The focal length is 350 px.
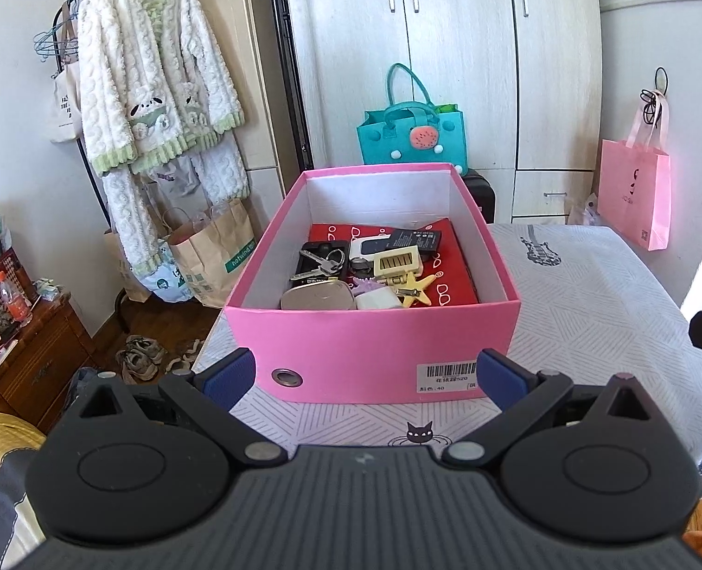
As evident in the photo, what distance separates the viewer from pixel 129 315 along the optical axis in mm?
1471

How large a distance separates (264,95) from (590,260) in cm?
117.8

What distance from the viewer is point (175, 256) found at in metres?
1.130

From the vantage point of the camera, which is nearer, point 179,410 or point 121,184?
point 179,410

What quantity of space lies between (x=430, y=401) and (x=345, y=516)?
25.8cm

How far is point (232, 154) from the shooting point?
3.971ft

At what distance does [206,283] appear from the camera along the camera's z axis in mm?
1171

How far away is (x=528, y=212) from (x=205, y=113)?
1.253 meters

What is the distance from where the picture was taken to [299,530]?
42mm

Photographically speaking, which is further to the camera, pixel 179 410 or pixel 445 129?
pixel 445 129

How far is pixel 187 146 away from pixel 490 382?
1.080 m

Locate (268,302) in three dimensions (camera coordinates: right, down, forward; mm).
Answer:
(-80, 17, 331)

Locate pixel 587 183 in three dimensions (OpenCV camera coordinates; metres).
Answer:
(0.938, -0.394, 1.098)

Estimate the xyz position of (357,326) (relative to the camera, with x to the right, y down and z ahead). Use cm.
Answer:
(0.4, 2.8, 23.2)

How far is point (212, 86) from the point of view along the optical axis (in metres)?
0.957

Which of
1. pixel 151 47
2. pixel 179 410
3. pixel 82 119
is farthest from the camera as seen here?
pixel 151 47

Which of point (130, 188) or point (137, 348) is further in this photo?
point (137, 348)

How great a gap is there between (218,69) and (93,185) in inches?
31.83

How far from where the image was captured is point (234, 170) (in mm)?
1244

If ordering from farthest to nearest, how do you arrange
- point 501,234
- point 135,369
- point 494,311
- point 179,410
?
1. point 135,369
2. point 501,234
3. point 494,311
4. point 179,410

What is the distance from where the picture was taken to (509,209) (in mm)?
1204

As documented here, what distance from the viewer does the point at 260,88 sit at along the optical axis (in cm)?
109.5

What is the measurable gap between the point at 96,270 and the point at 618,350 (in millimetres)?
1767
